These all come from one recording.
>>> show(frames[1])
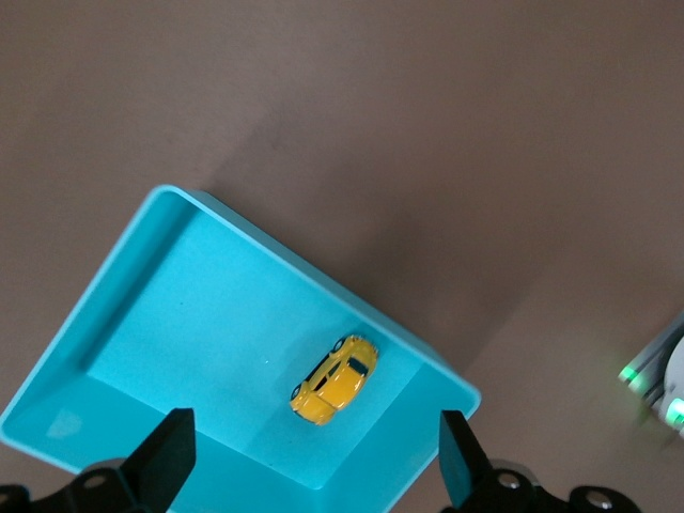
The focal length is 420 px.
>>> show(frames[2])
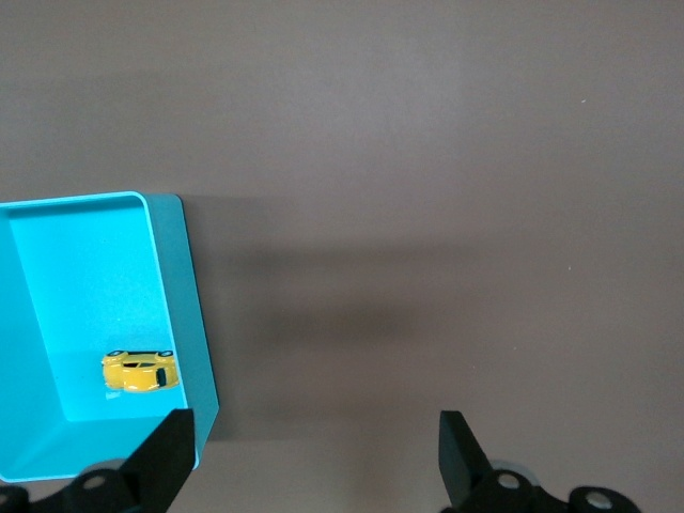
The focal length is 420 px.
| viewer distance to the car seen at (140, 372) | 20 inches |
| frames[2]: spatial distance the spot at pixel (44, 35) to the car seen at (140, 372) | 16 inches |
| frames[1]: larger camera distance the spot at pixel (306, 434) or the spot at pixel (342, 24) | The spot at pixel (306, 434) |
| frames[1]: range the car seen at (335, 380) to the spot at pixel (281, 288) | 4 inches |
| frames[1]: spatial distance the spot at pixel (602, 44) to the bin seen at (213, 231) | 17 inches |
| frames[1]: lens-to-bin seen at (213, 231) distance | 16 inches |
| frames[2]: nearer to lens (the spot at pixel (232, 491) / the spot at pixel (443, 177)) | The spot at pixel (443, 177) |
